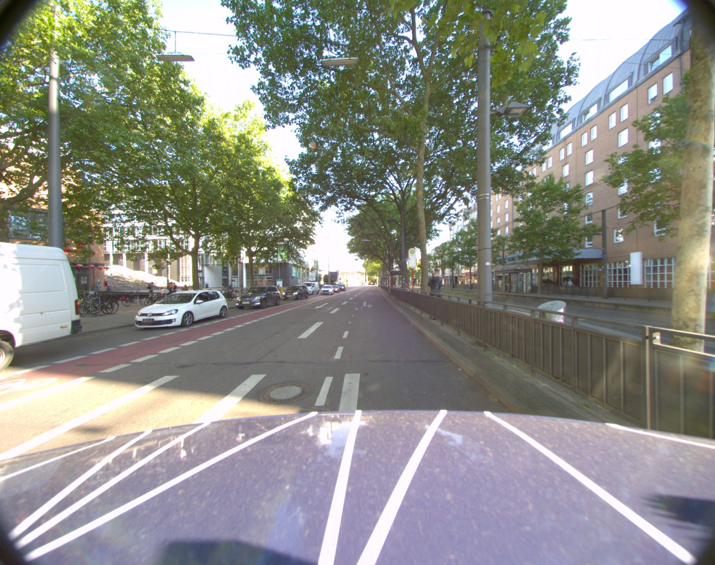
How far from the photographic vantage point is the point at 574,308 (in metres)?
15.6

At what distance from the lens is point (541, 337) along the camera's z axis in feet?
10.6

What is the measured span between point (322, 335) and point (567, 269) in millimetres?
43725

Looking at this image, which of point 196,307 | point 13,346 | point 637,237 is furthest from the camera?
point 637,237

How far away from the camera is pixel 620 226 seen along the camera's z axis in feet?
95.7

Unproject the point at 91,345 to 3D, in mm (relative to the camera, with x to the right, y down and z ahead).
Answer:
(-8110, 1833, 7621)

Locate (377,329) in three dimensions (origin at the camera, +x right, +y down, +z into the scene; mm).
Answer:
(671, 1587, 8967)

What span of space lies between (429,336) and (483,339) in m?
2.12

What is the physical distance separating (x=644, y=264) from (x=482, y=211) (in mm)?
35583

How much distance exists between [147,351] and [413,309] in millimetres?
9868

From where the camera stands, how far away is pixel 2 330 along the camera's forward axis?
493 cm

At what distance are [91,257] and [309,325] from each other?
1136cm

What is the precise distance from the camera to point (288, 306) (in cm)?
2001

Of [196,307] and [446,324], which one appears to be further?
[196,307]

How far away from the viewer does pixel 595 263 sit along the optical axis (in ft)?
107

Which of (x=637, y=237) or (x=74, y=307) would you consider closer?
(x=74, y=307)

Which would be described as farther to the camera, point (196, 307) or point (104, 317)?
point (104, 317)

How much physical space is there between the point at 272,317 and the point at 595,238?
40.8 metres

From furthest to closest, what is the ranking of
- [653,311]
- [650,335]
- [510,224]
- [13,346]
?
[510,224] > [653,311] > [650,335] > [13,346]

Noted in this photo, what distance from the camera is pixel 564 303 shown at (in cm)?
1746

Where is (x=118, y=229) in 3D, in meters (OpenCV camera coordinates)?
(-21.75, -5.01, 22.68)

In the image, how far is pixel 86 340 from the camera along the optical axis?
8.52 metres

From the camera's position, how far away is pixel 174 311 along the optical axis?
980 cm
